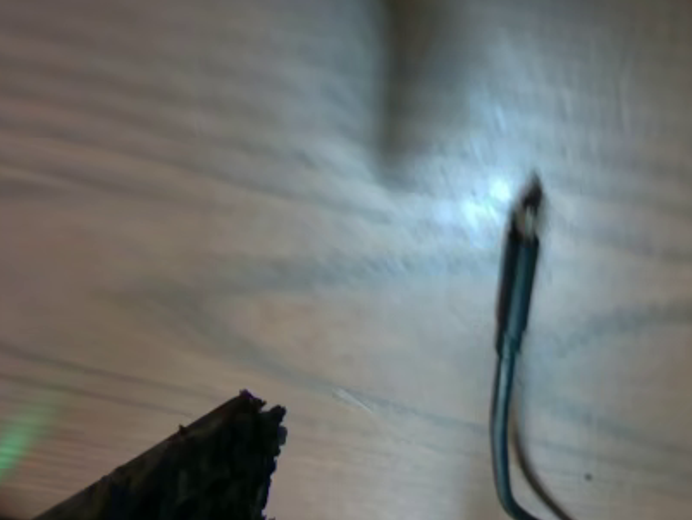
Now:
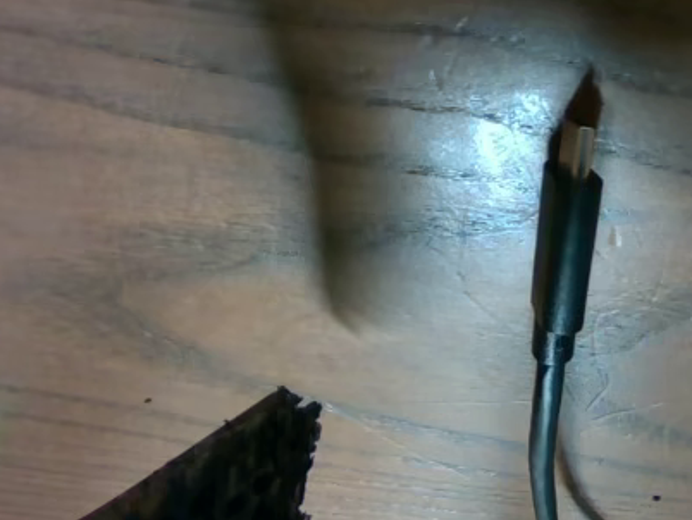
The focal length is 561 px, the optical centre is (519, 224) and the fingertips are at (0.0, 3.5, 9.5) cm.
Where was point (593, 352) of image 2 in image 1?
[539, 357]
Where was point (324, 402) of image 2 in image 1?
[339, 390]
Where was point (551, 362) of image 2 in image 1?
[505, 366]
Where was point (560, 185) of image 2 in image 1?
[514, 245]
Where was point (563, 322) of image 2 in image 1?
[515, 331]
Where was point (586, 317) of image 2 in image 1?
[533, 332]
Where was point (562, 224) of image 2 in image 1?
[514, 270]
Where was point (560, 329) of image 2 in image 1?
[513, 336]
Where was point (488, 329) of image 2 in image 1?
[465, 337]
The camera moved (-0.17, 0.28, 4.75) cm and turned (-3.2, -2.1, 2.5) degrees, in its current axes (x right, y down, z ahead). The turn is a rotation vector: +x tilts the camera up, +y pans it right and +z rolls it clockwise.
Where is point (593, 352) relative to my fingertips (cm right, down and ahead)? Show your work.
Match in image 1: (539, 357)
Lens distortion: small
Without the rotation = (539, 357) rotated by (3.2, 2.1, -2.5) degrees = (564, 323)
Parallax in x = 564 − 593 = -29 px
Pixels from centre = 564 − 519 = 45 px
Depth = (focal length × move right − pixels from centre × move ahead) ÷ parallax = (561 × (-0.17) − 45 × 4.75) ÷ (-29) = (-95.37 − 213.75) ÷ (-29) = -309.12 ÷ (-29) = 10.7 cm
Right of the camera = (x − centre x) × depth ÷ focal length = (593 − 519) × 10.7 ÷ 561 = 1.4 cm
Down from the camera = (y − centre y) × depth ÷ focal length = (352 − 224) × 10.7 ÷ 561 = 2.4 cm
Offset = (right, down, depth) − fingertips = (1.4, 2.4, 10.7) − (0.0, 3.5, 9.5) = (1.4, -1.1, 1.2) cm
Between the fingers? no
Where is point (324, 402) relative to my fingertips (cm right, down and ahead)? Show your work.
Match in image 1: (339, 390)
Lens distortion: small
Without the rotation = (339, 390) rotated by (3.2, 2.1, -2.5) degrees = (370, 362)
Parallax in x = 370 − 324 = 46 px
Pixels from centre = 370 − 519 = -149 px
Depth = (focal length × move right − pixels from centre × move ahead) ÷ parallax = (561 × (-0.17) − (-149) × 4.75) ÷ 46 = (-95.37 − (-707.75)) ÷ 46 = 612.38 ÷ 46 = 13.3 cm
Right of the camera = (x − centre x) × depth ÷ focal length = (324 − 519) × 13.3 ÷ 561 = -4.6 cm
Down from the camera = (y − centre y) × depth ÷ focal length = (402 − 224) × 13.3 ÷ 561 = 4.2 cm
Offset = (right, down, depth) − fingertips = (-4.6, 4.2, 13.3) − (0.0, 3.5, 9.5) = (-4.6, 0.7, 3.8) cm
Between the fingers? no
